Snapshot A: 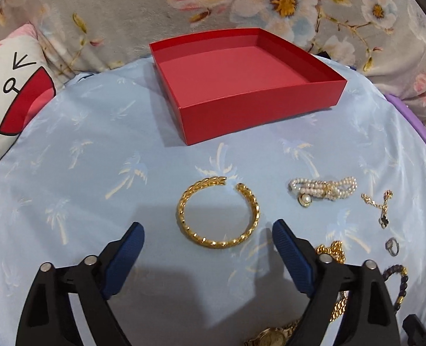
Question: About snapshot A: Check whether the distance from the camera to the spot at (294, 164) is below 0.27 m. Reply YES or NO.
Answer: YES

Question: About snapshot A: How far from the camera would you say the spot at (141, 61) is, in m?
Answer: 0.325 m

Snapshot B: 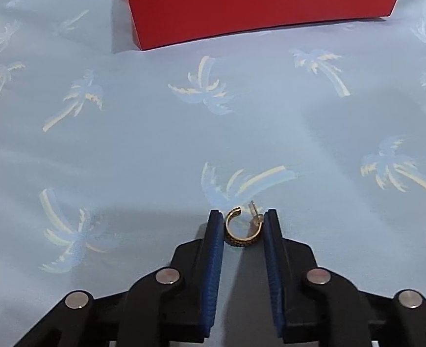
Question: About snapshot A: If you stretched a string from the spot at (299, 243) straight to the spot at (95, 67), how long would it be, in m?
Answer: 0.547 m

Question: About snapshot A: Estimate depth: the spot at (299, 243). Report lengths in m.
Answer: 0.080 m

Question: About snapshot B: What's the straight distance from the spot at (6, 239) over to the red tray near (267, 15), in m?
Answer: 0.232 m

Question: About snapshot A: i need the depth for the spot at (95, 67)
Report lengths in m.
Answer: 0.342 m

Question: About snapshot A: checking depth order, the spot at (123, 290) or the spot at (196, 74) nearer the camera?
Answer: the spot at (123, 290)

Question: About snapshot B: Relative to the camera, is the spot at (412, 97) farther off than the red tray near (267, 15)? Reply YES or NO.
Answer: NO

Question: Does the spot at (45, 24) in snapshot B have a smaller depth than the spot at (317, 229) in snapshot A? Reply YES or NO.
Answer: NO

